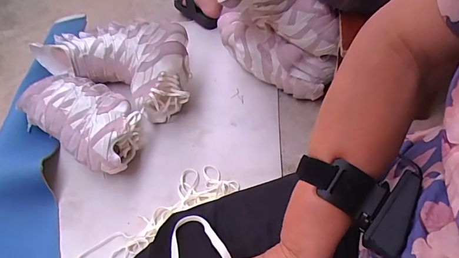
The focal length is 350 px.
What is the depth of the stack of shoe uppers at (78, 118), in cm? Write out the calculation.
Edge pixels: (32, 84), (131, 159)
Real size ≈ 32.2 cm
Size in pixels = √((131 − 32)² + (159 − 84)²) = 124 px
Distance = focal length × real size / size in pixels = 350 × 32.2 / 124 = 90.9 cm
